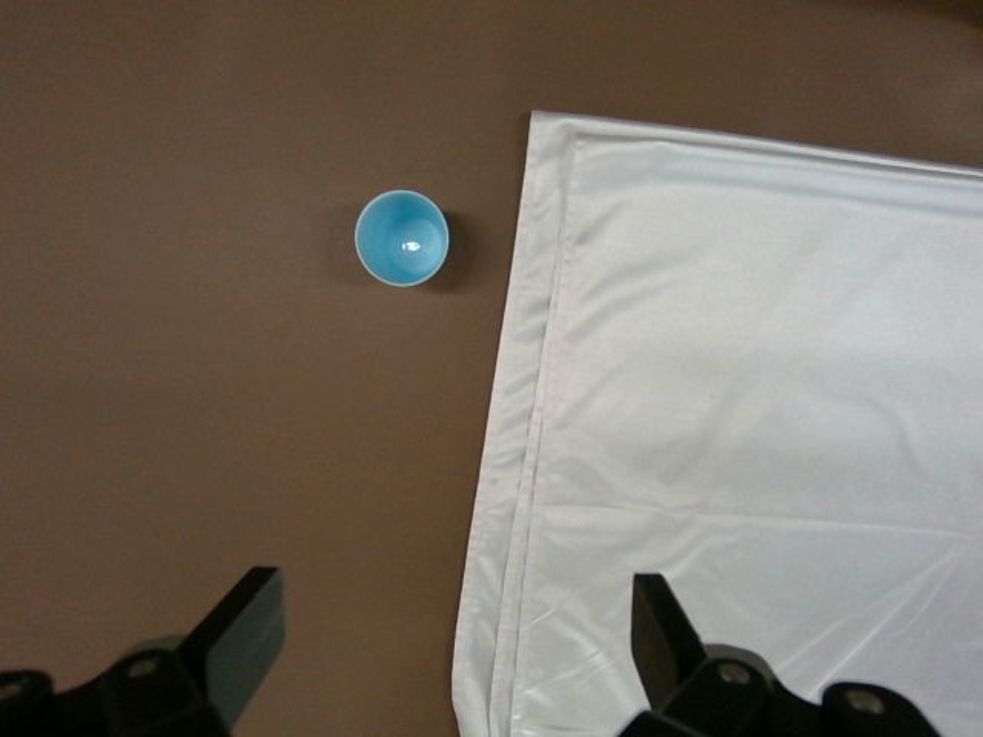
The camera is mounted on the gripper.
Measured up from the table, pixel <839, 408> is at 0.0 in.
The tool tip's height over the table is 16.5 in.
